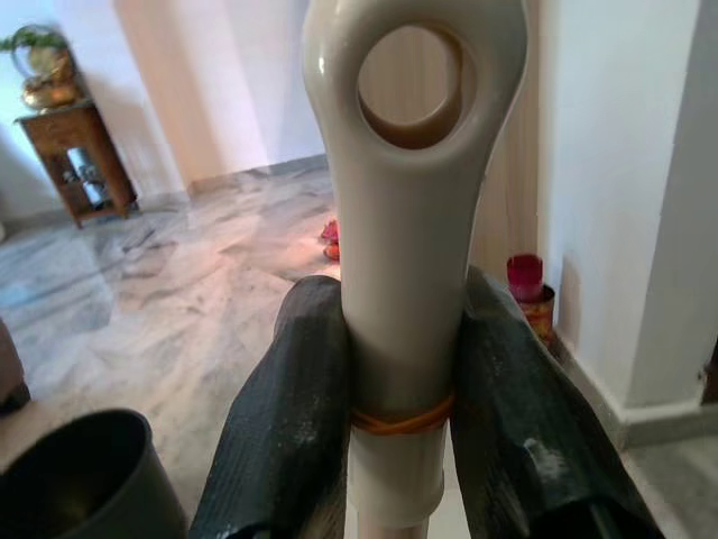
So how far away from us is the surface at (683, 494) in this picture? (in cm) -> 82.3 centimeters
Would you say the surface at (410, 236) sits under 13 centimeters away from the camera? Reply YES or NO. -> YES
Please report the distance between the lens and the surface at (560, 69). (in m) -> 0.878 meters
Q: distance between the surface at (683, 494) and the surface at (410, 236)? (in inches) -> 40.7 inches
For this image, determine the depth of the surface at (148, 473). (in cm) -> 80.0 centimeters
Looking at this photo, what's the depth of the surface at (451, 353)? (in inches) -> 3.1 inches
